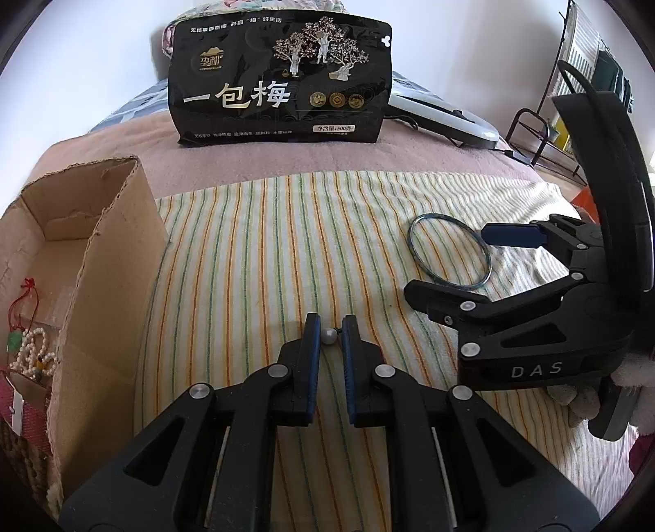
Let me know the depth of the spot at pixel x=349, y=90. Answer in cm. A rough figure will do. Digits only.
22

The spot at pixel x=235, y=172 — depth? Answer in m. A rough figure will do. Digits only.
0.20

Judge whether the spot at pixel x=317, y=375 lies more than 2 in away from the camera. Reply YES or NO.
YES

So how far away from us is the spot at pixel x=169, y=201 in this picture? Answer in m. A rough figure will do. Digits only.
0.17

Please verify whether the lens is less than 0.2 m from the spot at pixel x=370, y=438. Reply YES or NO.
YES

